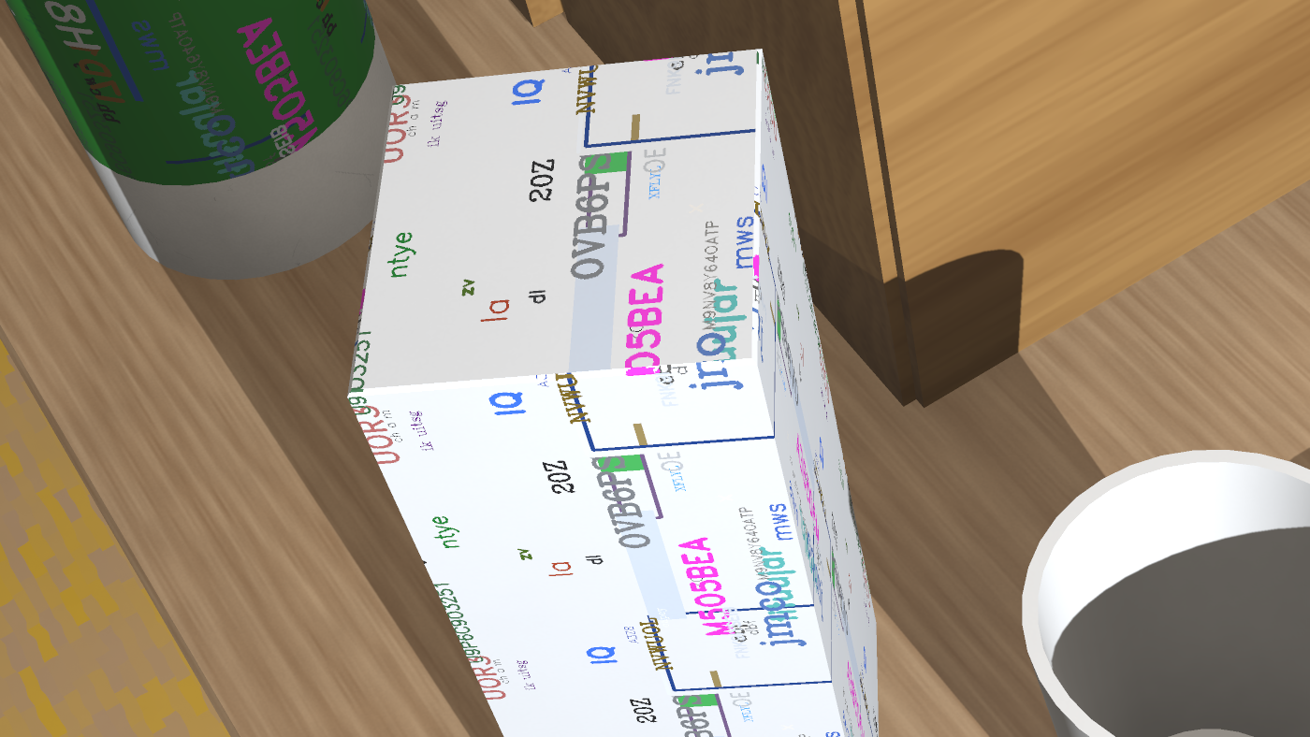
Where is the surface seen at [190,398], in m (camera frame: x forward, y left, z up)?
(0.651, 0.126, -0.008)

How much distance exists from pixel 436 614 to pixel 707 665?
0.513 ft

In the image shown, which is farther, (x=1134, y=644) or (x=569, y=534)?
(x=1134, y=644)

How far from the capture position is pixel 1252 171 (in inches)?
24.12

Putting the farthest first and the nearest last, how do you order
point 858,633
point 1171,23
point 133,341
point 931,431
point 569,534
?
1. point 133,341
2. point 931,431
3. point 1171,23
4. point 858,633
5. point 569,534

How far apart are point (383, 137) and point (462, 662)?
0.542 feet

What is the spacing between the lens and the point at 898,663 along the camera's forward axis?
56.2cm

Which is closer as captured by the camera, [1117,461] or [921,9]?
[921,9]

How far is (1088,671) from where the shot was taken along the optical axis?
499 mm

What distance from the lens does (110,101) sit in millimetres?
622

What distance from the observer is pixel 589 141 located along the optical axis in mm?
413

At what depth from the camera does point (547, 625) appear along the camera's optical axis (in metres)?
0.442

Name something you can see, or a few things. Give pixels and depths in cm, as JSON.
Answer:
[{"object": "box", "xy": [615, 403], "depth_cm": 38.7}]

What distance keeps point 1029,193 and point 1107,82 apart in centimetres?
3.2

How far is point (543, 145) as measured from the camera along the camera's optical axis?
1.359 feet

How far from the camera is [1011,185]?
56.4cm

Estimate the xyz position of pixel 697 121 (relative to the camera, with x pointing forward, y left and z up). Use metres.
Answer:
(0.411, -0.007, 0.042)

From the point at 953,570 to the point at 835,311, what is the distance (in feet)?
0.264
